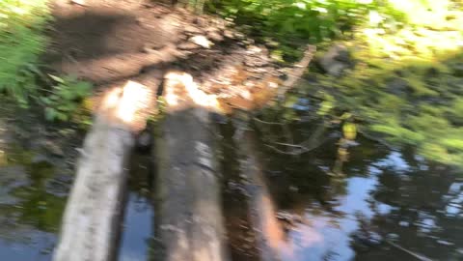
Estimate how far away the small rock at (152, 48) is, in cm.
397.1
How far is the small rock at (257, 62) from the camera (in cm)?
410.2
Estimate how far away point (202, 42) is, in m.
4.20
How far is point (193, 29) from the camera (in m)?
4.32
